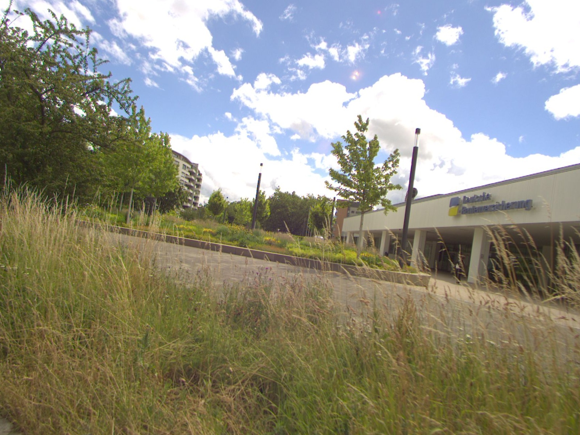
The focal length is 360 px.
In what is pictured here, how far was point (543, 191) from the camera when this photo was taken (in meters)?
17.9

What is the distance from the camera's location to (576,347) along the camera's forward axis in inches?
257

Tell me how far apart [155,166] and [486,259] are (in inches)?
865

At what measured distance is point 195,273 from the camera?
8.42 m

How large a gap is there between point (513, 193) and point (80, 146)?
67.7 ft

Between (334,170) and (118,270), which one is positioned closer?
(118,270)

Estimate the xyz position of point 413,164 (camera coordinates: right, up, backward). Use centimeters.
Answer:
(528, 219, -1562)

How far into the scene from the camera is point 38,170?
1033cm

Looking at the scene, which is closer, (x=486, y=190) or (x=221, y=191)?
(x=486, y=190)

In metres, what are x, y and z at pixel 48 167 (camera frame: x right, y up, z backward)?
(-7.52, 1.49, -10.83)

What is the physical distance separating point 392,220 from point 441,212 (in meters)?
11.0

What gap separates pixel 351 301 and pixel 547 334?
393 cm

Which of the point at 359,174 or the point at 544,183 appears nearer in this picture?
the point at 359,174

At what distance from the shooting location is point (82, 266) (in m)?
4.18

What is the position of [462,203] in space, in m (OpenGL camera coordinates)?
(11.74, 0.89, -25.08)

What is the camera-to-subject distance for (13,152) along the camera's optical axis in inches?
374

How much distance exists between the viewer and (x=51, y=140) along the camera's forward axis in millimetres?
10505

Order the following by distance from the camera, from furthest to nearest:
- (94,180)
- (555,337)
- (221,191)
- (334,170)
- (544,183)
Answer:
(221,191)
(544,183)
(334,170)
(94,180)
(555,337)

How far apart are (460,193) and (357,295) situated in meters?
20.0

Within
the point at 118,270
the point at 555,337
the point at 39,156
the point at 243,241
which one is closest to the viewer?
the point at 118,270

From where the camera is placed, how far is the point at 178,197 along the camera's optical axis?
66.9 meters

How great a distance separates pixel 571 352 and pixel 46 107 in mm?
14244

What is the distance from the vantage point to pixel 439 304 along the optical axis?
9.34 m
